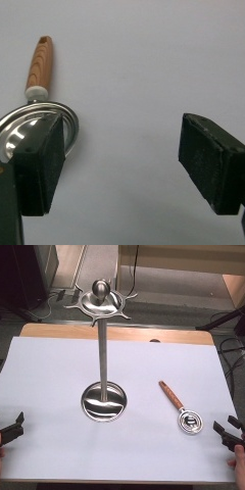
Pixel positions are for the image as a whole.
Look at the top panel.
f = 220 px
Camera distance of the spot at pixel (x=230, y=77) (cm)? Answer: 21.5 centimeters
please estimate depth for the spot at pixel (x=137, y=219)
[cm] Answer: 13.2 centimeters
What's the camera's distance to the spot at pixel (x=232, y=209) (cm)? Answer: 7.8 centimeters
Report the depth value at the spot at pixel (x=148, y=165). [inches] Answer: 6.1 inches
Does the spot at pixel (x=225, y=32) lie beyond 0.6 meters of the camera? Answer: no
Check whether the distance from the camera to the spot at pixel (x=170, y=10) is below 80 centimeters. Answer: yes
